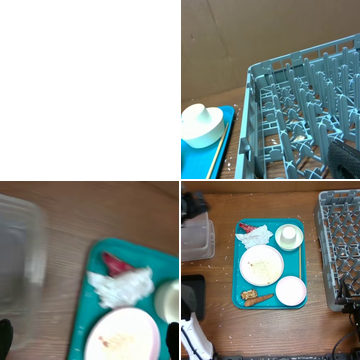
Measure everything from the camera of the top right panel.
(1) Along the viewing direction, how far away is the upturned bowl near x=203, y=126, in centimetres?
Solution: Approximately 35.6 centimetres.
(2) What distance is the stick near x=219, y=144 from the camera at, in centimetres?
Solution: Approximately 35.9 centimetres.
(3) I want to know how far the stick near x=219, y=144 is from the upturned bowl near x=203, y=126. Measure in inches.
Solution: Approximately 2.2 inches.
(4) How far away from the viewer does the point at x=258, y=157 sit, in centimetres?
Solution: Approximately 25.7 centimetres.
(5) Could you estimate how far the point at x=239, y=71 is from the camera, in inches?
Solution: Approximately 24.3 inches.
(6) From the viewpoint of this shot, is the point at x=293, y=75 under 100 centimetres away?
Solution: Yes.
